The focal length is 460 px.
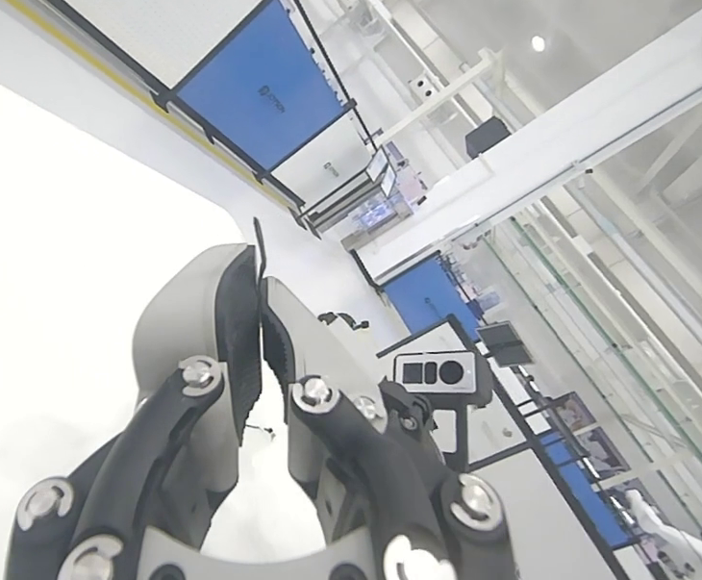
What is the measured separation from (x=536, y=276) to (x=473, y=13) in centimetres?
290.8

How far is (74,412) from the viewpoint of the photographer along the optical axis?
272 millimetres

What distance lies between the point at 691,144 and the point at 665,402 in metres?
2.446

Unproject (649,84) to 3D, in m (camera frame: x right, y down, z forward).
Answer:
(1.964, -1.403, 3.344)

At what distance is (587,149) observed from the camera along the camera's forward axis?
3.508 meters

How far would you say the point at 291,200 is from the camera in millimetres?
3903

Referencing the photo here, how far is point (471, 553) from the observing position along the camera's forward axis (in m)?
0.075

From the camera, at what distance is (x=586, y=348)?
16.928 ft

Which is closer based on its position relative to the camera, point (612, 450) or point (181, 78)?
point (181, 78)

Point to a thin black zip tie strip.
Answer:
(258,241)

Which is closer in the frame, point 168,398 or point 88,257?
point 168,398

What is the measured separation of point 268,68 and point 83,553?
3050 mm

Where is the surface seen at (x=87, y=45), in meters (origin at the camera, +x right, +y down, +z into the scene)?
(-1.402, -1.321, 2.044)

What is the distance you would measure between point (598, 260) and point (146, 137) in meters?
4.644

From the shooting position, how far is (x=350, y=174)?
397.9 centimetres

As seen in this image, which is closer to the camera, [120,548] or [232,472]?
[120,548]

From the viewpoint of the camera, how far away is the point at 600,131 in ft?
11.399

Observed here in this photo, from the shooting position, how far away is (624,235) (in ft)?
15.730
